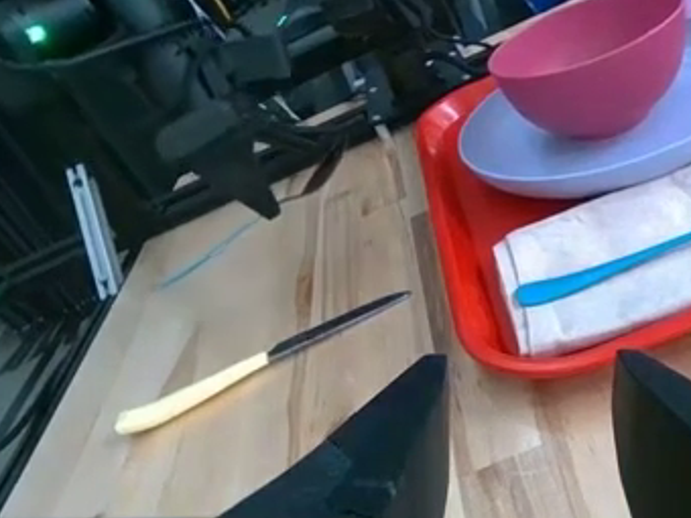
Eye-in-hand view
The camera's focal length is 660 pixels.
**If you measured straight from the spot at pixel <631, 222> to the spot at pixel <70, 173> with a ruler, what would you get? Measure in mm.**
610 millimeters or so.

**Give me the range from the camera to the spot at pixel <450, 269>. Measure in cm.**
41.9 centimeters.

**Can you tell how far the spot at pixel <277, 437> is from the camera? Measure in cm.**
I'd say 40.2 centimeters.

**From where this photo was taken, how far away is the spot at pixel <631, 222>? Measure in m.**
0.377 meters, roughly.

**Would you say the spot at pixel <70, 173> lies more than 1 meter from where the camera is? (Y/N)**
N

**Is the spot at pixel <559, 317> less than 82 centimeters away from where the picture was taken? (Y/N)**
Y

